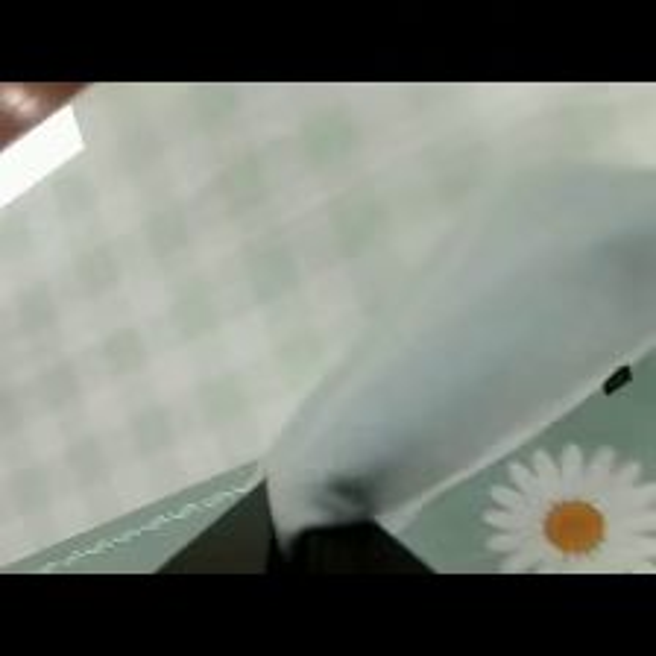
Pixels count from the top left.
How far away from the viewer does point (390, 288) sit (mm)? 512
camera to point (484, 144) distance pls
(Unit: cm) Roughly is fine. 47
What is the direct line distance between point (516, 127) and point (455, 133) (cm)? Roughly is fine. 4
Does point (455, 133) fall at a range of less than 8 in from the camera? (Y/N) N
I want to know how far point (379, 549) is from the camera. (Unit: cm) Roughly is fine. 14
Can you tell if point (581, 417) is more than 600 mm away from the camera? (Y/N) N
